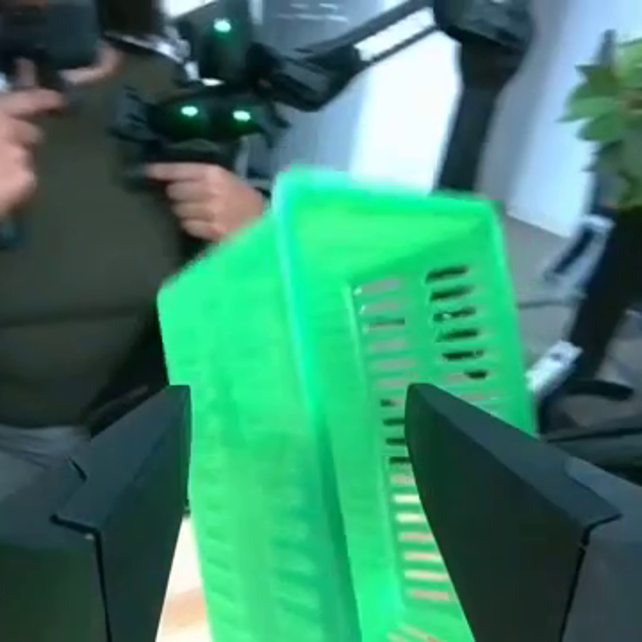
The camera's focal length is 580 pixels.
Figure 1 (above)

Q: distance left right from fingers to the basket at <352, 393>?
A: 23 mm to the right
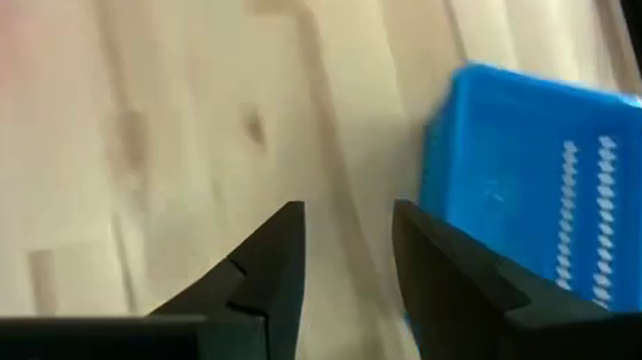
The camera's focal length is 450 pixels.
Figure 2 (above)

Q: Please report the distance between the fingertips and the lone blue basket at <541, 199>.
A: 212 mm
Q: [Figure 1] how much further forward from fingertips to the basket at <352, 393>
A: 81 mm
